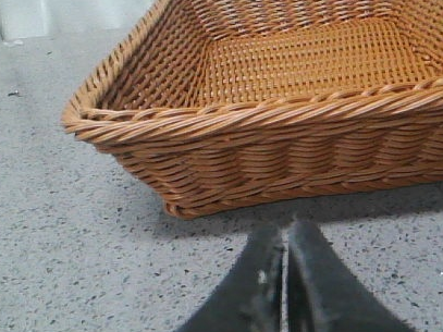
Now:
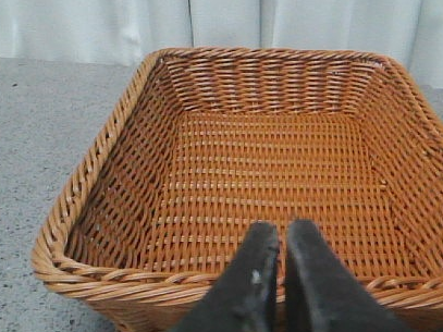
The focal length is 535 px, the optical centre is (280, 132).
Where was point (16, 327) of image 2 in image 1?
[65, 219]
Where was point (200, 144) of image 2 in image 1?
[232, 61]
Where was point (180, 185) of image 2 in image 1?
[214, 93]
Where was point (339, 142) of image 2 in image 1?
[375, 38]
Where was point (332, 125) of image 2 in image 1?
[366, 27]
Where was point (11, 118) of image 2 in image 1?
[48, 76]
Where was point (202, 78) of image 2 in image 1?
[226, 6]
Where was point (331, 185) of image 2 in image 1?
[371, 70]
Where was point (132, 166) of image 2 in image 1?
[161, 71]
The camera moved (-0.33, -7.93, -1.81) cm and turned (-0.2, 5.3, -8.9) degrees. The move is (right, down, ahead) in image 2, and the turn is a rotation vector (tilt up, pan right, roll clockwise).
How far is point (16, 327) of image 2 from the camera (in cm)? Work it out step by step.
Same point in image 1: (65, 219)
Lens distortion: small
Corrected for the turn = (65, 219) rotated by (0.2, -5.3, 8.9) degrees = (-6, 181)
Disparity in y = 181 - 327 = -146 px
Pixels from centre = 181 - 132 = 49 px
Depth = (focal length * move down - pixels from centre * move ahead) / disparity = (535 * (-7.93) - 49 * (-1.81)) / (-146) = (-4242.55 - (-88.69)) / (-146) = -4153.86 / (-146) = 28.5 cm
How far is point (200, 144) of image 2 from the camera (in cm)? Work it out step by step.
Same point in image 1: (232, 61)
Lens distortion: small
Corrected for the turn = (232, 61) rotated by (0.2, -5.3, 8.9) degrees = (194, 48)
Disparity in y = 48 - 144 = -96 px
Pixels from centre = 48 - 132 = -84 px
Depth = (focal length * move down - pixels from centre * move ahead) / disparity = (535 * (-7.93) - (-84) * (-1.81)) / (-96) = (-4242.55 - 152.04) / (-96) = -4394.59 / (-96) = 45.8 cm
